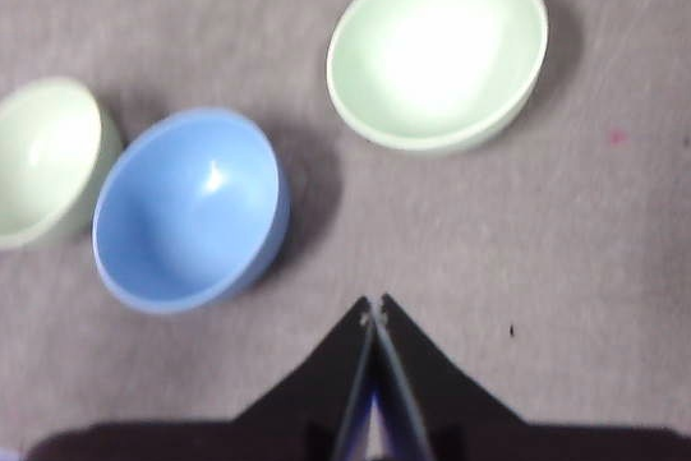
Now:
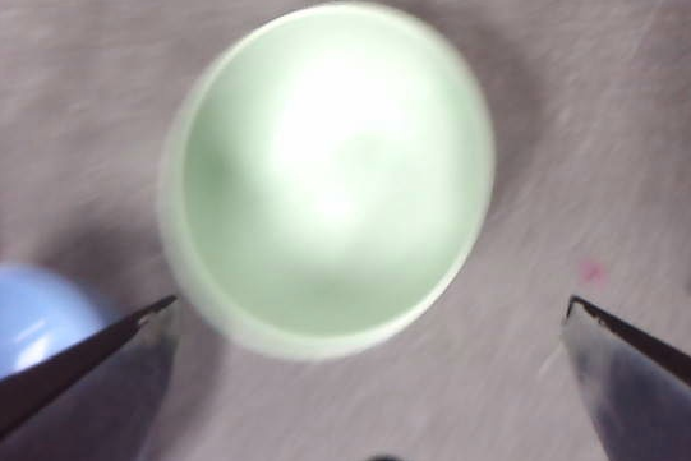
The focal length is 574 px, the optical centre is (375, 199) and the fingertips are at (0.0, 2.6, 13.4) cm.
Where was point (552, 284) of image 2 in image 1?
[588, 144]
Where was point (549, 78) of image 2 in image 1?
[589, 20]
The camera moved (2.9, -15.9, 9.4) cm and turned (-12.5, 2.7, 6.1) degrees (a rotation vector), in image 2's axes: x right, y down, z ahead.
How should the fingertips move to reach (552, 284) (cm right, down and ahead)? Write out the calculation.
Same point in image 1: (588, 144)
Lens distortion: small
Without the rotation = (588, 144) rotated by (12.5, -2.7, -6.1) degrees = (553, -7)
Parallax in y = -7 - 284 = -291 px
Pixels from centre = -7 - 199 = -206 px
Depth = (focal length * move down - pixels from centre * move ahead) / parallax = (574 * (-15.9) - (-206) * 9.4) / (-291) = (-9126.6 - (-1936.4)) / (-291) = -7190.2 / (-291) = 24.7 cm
Right of the camera = (x - centre x) * depth / focal length = (552 - 375) * 24.7 / 574 = 7.6 cm
Down from the camera = (y - centre y) * depth / focal length = (284 - 199) * 24.7 / 574 = 3.7 cm
From the fingertips = (right, down, depth) - fingertips = (7.6, 3.7, 24.7) - (0.0, 2.6, 13.4) = (7.6, 1.1, 11.3) cm
Would the fingertips close on that exact spot? no
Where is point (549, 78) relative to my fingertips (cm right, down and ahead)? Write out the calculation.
Same point in image 1: (589, 20)
Lens distortion: small
Without the rotation = (589, 20) rotated by (12.5, -2.7, -6.1) degrees = (550, -149)
Parallax in y = -149 - 78 = -227 px
Pixels from centre = -149 - 199 = -348 px
Depth = (focal length * move down - pixels from centre * move ahead) / parallax = (574 * (-15.9) - (-348) * 9.4) / (-227) = (-9126.6 - (-3271.2)) / (-227) = -5855.4 / (-227) = 25.8 cm
Right of the camera = (x - centre x) * depth / focal length = (549 - 375) * 25.8 / 574 = 7.8 cm
Down from the camera = (y - centre y) * depth / focal length = (78 - 199) * 25.8 / 574 = -5.4 cm
From the fingertips = (right, down, depth) - fingertips = (7.8, -5.4, 25.8) - (0.0, 2.6, 13.4) = (7.8, -8.0, 12.4) cm
Would the fingertips close on that exact spot? no
